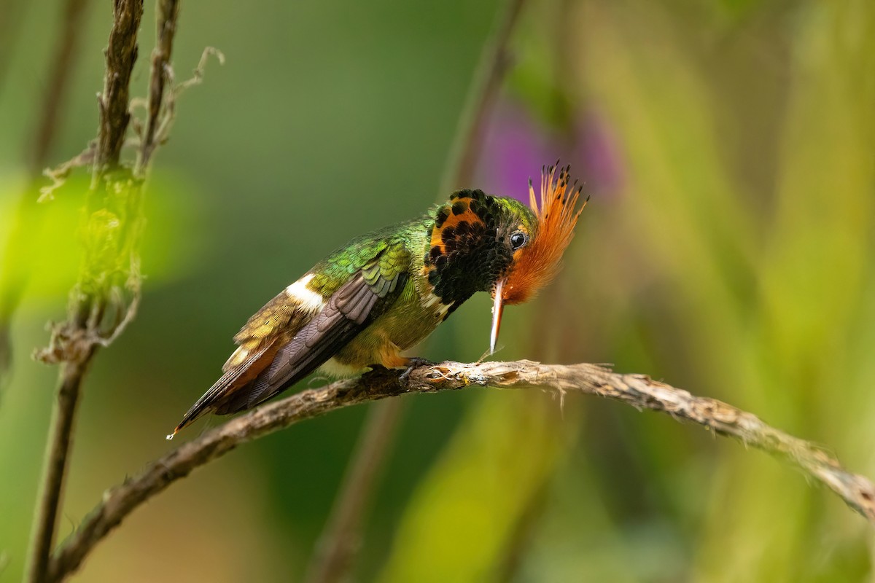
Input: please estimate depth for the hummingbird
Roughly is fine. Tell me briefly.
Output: 16 cm, roughly.
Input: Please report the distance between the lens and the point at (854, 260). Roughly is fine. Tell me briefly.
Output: 22 cm or so.
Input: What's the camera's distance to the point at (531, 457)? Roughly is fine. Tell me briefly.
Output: The camera is 24 cm from the point at (531, 457).
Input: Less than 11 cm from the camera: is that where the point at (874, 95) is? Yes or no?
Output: No.
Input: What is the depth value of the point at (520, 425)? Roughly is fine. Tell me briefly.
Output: It's 24 cm away.
